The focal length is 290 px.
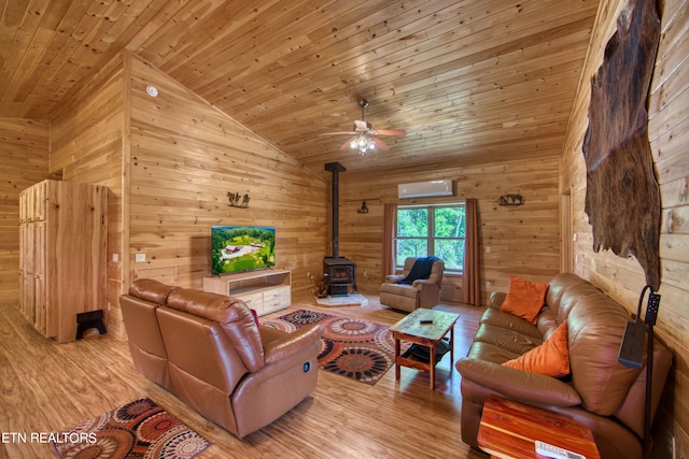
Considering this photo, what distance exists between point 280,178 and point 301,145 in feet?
2.70

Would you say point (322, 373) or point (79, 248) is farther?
point (79, 248)

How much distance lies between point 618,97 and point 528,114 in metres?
2.26

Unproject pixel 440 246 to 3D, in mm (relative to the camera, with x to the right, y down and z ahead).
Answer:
(2053, 367, 6203)

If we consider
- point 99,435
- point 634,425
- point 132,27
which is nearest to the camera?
point 634,425

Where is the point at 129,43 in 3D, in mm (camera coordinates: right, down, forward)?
(-2622, -2274, 3555)

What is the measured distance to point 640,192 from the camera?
170cm

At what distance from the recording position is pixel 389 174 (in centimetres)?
655

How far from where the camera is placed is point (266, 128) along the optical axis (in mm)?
5262

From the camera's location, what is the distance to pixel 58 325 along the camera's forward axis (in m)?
3.63

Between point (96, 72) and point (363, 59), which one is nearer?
point (363, 59)

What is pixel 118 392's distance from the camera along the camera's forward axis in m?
2.56

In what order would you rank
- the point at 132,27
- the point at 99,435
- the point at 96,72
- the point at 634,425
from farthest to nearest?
the point at 96,72 > the point at 132,27 > the point at 99,435 > the point at 634,425

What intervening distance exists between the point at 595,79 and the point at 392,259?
456cm

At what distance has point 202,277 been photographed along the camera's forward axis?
461 cm

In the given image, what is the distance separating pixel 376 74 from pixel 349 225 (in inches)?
158

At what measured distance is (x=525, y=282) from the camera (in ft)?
11.7

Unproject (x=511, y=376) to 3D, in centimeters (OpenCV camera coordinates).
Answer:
(95, 84, 165)

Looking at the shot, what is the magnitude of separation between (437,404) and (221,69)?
4.64 metres

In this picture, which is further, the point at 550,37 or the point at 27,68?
the point at 27,68

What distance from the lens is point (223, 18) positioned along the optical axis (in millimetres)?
3133

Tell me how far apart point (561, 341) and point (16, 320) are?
6.87m

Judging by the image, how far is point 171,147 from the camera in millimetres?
4180
